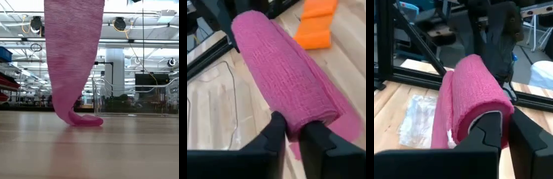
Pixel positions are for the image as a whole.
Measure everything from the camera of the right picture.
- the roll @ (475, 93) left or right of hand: left
